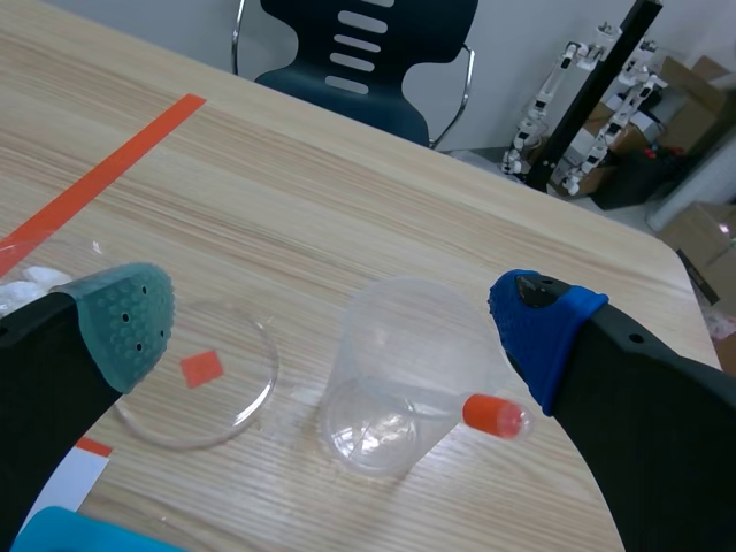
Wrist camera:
### Is it the spot at column 511, row 466 or the dropper near column 493, row 415 that's closer to the camera?
the dropper near column 493, row 415

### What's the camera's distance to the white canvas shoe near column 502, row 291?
no white canvas shoe in this image

### Would you say the spot at column 522, row 125 sits under 70 centimetres away from the camera? Yes or no?
no

